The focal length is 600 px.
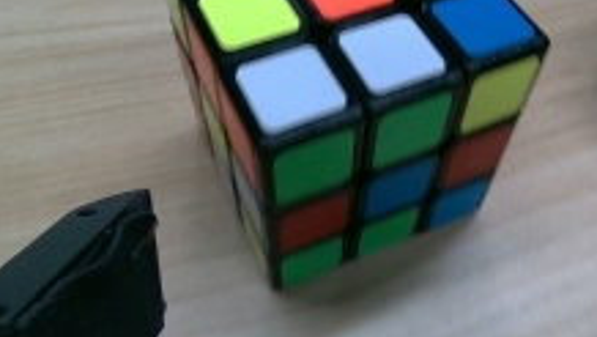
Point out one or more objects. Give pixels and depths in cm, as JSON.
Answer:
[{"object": "scrambled colour cube", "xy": [349, 75], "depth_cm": 10.3}]

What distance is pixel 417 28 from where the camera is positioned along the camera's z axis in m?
0.108

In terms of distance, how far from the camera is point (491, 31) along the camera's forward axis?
107mm

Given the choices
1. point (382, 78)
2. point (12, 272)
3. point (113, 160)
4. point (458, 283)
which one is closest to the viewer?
point (12, 272)

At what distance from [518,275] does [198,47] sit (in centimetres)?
9.0

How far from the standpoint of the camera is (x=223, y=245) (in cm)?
14.6

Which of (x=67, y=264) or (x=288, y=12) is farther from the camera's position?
(x=288, y=12)

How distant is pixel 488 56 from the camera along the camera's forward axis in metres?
0.104

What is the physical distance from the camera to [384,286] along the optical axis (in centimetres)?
13.8

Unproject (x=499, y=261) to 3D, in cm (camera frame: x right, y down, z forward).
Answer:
(5.0, 2.3, 14.1)

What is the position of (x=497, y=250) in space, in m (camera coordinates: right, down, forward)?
(0.049, 0.020, 0.143)

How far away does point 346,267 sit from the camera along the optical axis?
141mm

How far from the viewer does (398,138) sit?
10.9cm

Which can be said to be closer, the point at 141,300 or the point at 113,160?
the point at 141,300

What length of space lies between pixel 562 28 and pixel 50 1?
162mm

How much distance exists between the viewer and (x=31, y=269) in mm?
74

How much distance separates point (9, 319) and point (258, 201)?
0.054 metres

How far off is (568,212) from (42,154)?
5.43 inches
